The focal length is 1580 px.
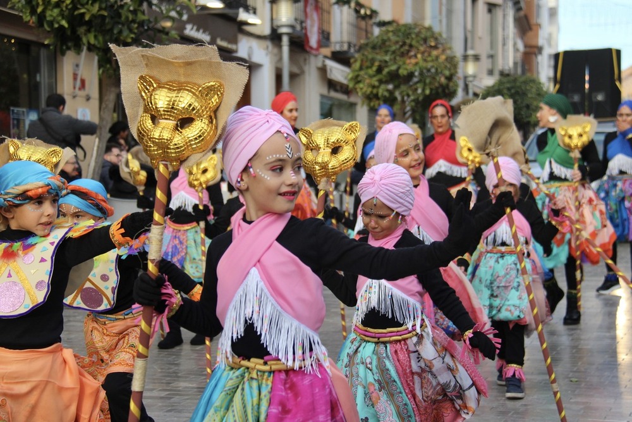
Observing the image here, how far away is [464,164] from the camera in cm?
1519

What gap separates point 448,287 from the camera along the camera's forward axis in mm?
8452

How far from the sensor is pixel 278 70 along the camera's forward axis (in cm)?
3756

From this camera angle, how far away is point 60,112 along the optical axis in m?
18.4

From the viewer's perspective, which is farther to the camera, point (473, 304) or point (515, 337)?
point (515, 337)

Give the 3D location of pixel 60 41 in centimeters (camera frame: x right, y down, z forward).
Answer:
(-274, -181, 1693)

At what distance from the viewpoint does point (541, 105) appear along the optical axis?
57.4ft

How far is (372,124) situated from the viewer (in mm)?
51060

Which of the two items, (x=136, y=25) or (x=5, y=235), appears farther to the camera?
(x=136, y=25)

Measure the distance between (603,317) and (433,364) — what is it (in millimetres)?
8862

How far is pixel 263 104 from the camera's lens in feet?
114

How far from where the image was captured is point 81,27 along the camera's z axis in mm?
16531

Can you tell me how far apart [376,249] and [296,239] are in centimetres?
33

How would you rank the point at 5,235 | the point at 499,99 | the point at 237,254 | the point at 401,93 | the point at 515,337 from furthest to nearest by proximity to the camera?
the point at 401,93 → the point at 515,337 → the point at 499,99 → the point at 5,235 → the point at 237,254

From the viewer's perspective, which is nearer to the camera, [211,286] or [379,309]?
[211,286]

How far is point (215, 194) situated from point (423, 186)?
5272 millimetres

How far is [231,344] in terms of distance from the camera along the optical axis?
20.3ft

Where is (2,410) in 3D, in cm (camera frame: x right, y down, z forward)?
(-141, 89, 710)

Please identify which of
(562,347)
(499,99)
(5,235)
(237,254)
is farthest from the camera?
(562,347)

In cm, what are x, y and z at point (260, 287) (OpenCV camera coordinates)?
(-21, 29, 599)

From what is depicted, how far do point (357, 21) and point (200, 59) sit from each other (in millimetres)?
40066

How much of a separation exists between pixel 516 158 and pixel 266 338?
21.2ft

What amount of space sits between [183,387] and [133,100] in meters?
6.23
